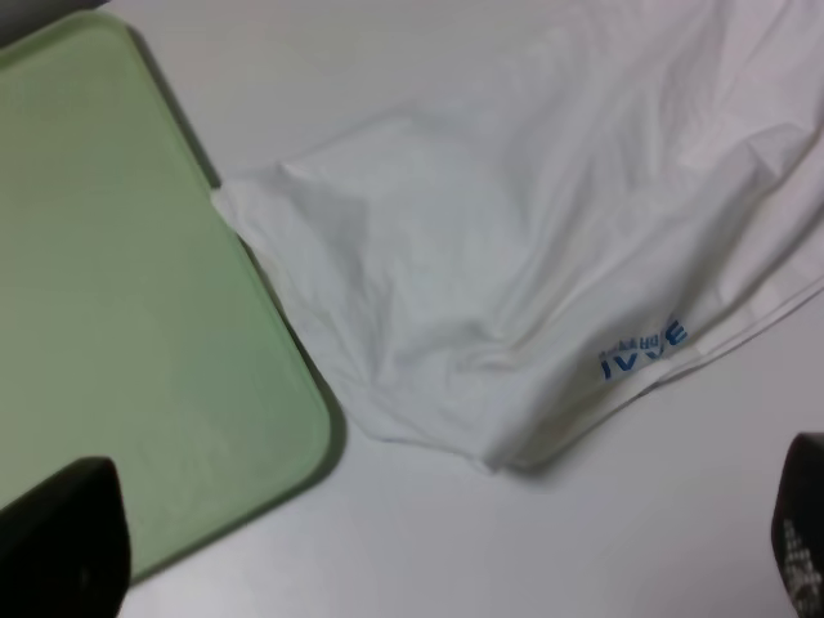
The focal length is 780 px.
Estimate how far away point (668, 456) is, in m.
0.424
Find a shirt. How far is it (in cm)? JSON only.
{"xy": [515, 258], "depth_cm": 46.7}
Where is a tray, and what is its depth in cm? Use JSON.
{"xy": [130, 323], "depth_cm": 48.7}
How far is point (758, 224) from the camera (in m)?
0.441
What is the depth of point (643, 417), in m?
0.433
